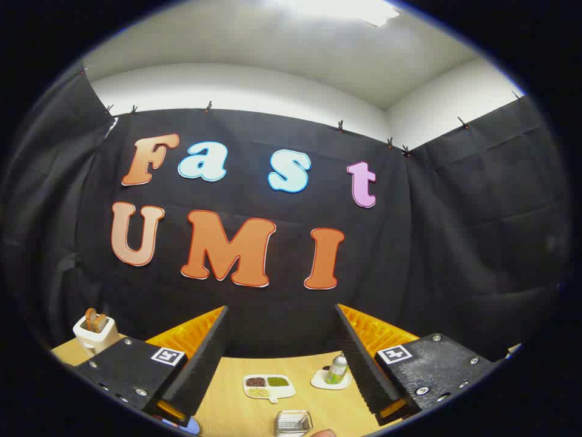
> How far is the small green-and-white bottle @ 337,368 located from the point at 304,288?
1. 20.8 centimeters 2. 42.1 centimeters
2.
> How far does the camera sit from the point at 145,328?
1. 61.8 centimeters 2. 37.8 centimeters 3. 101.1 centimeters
1.
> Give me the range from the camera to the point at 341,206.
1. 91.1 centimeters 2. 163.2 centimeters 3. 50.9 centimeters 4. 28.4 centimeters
1.
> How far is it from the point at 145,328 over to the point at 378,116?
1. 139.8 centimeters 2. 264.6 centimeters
2.
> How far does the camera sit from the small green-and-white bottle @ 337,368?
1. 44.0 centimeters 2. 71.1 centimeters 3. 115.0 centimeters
1.
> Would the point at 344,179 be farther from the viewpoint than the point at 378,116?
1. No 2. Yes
1.
